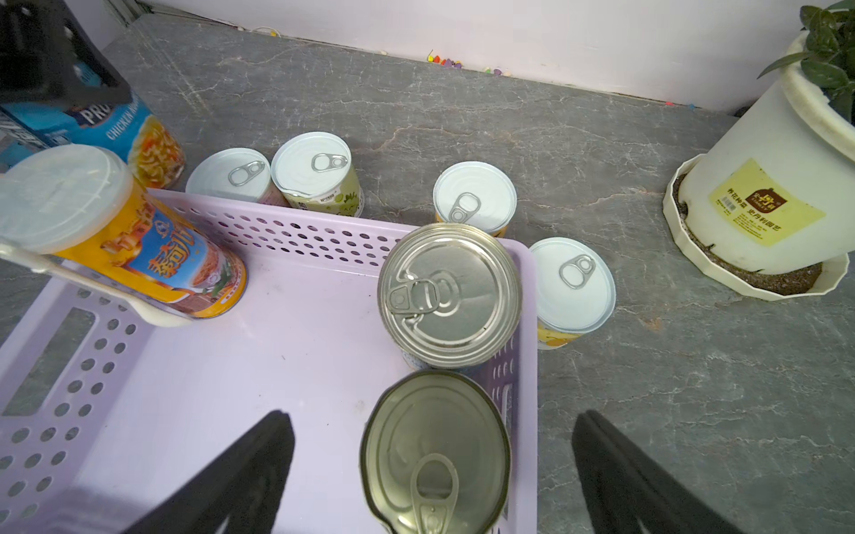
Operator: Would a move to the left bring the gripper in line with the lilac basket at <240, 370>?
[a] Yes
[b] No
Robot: a
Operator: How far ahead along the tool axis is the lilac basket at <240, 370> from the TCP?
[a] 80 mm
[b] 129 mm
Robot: b
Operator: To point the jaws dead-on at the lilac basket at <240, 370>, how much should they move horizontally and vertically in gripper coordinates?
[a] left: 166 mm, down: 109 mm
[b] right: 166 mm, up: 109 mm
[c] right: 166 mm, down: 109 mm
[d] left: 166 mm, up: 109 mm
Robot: a
